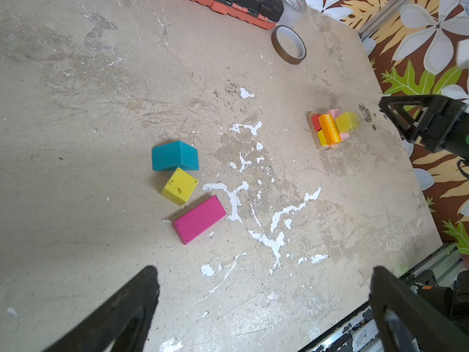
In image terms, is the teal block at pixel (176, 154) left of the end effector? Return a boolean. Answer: true
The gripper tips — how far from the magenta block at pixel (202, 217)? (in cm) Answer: 19.2 cm.
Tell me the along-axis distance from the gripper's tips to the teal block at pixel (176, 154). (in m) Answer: Roughly 0.180 m ahead of the tips.
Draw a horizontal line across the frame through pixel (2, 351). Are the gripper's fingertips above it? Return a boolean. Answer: True.
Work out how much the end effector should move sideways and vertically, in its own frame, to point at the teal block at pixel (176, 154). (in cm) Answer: The alignment correction needed for the teal block at pixel (176, 154) in the end effector's frame is 10.5 cm to the left and 3.0 cm down.
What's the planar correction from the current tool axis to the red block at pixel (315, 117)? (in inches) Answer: In the gripper's frame, pointing the fingers straight at the red block at pixel (315, 117) calls for a shift of 4.3 in to the right and 1.7 in down.
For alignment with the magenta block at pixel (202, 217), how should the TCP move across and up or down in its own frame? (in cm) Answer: To center the magenta block at pixel (202, 217) on the tool axis, the gripper moves 7.5 cm to the left and 9.6 cm down.
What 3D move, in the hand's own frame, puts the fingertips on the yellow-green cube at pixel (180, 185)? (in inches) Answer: In the gripper's frame, the offset from the fingertips to the yellow-green cube at pixel (180, 185) is 3.8 in to the left, 2.1 in down and 6.0 in forward.
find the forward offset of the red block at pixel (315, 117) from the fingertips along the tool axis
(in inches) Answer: 14.4 in forward.
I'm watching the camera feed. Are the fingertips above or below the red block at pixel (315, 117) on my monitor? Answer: In the photo, the fingertips are below the red block at pixel (315, 117).
